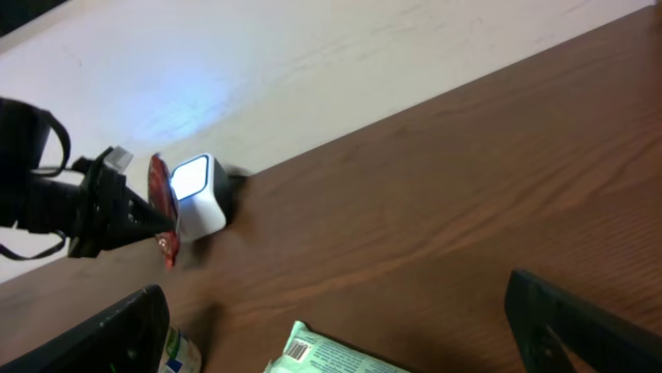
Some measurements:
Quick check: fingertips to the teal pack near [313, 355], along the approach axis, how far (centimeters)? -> 10.2
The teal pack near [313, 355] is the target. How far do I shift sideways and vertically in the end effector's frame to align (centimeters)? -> 1.1 to the left and 14.8 down
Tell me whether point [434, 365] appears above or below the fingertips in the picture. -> below
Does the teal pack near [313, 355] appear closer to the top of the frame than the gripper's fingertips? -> no
